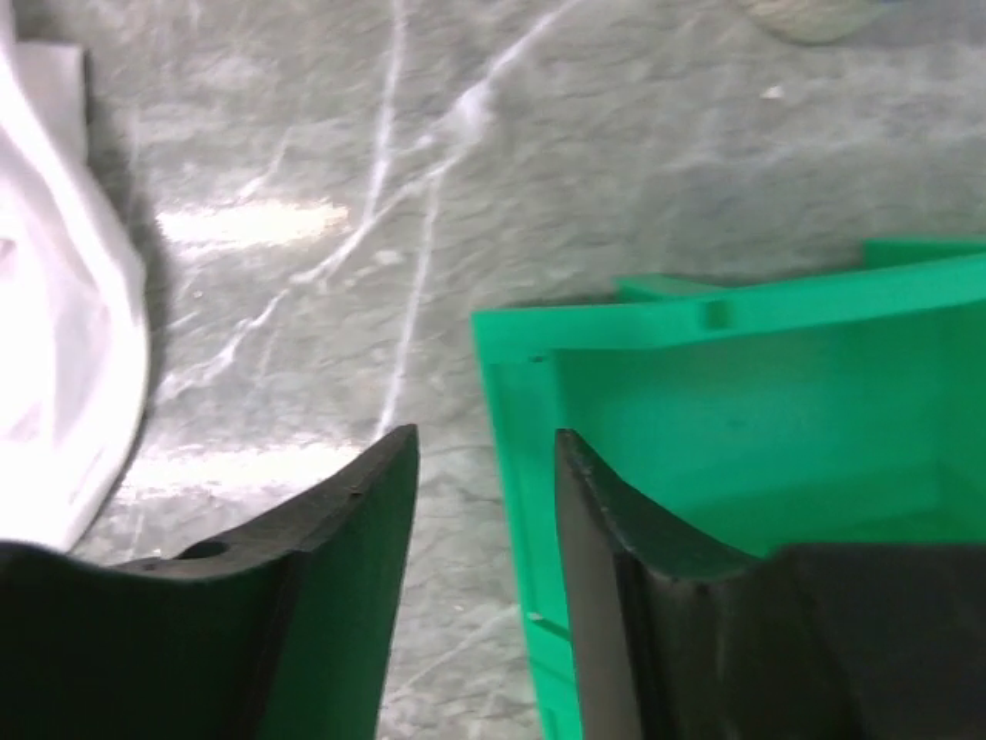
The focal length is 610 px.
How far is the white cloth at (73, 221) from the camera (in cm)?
20.5
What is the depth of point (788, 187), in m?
0.210
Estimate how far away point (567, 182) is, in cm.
20.5
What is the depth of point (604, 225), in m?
0.209
